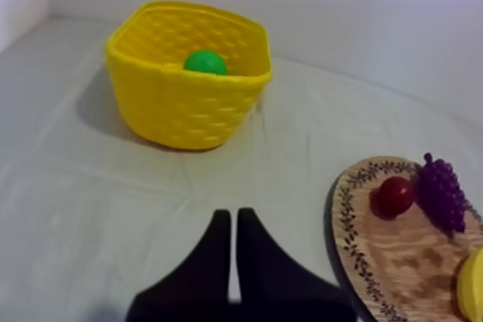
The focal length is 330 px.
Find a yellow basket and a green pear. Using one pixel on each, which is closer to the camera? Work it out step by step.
Yellow basket: pixel (185, 107), depth ≈ 34.8 cm
Green pear: pixel (205, 62), depth ≈ 45.0 cm
Comparison: 34.8 < 45.0
Answer: yellow basket
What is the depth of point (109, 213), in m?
0.328
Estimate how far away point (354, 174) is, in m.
0.428
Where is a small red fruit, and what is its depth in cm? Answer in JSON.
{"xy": [394, 196], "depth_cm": 37.9}
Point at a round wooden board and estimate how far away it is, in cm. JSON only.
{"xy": [404, 262], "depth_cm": 34.4}
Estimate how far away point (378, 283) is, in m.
0.313
